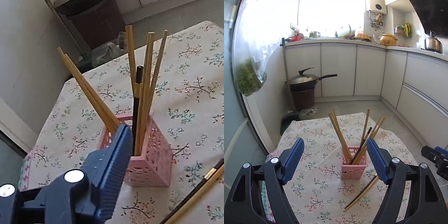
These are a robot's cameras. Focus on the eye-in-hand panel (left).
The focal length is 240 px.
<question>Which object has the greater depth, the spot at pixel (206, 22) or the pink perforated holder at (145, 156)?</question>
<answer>The spot at pixel (206, 22).</answer>
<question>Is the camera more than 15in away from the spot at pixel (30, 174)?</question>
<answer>Yes.</answer>
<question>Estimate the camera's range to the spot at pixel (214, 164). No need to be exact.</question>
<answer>13in.</answer>
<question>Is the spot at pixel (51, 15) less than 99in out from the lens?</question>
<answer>Yes.</answer>
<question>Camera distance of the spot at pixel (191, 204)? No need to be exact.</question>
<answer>12in.</answer>
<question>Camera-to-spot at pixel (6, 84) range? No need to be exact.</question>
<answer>30in.</answer>
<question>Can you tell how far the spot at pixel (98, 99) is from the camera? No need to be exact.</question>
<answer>14in.</answer>
